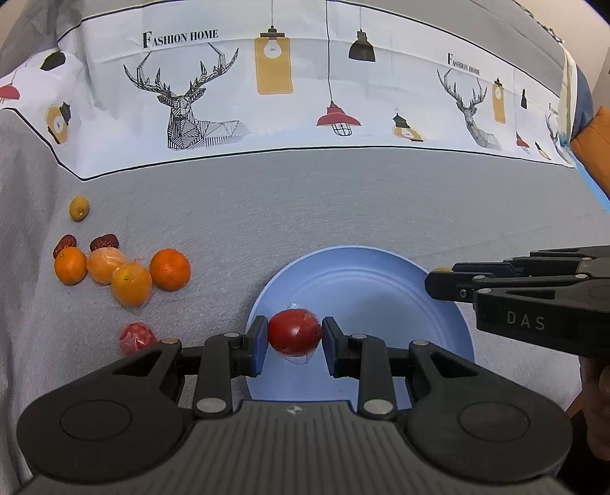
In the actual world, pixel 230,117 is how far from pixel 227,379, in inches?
16.7 in.
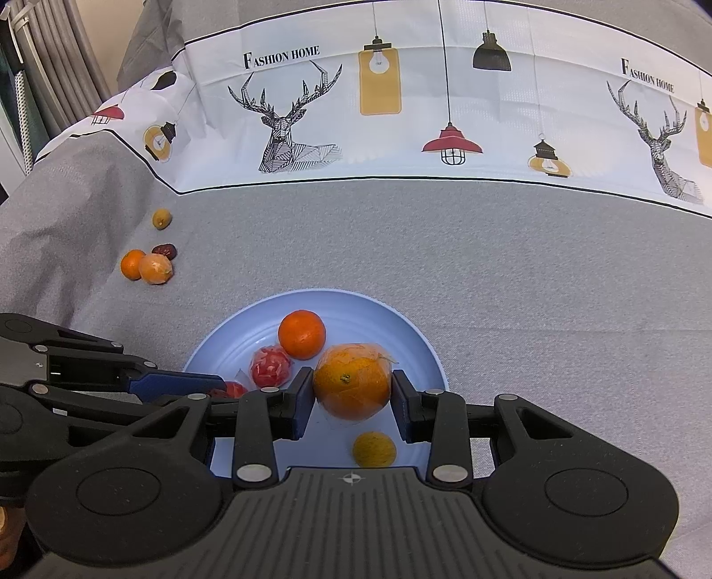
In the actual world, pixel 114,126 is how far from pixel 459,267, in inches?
20.1 in.
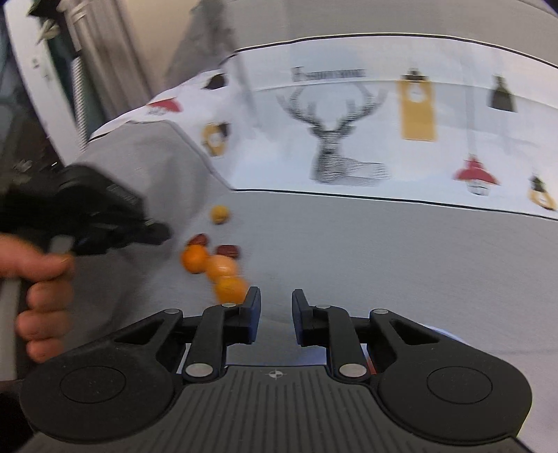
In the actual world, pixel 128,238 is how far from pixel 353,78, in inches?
17.0 in.
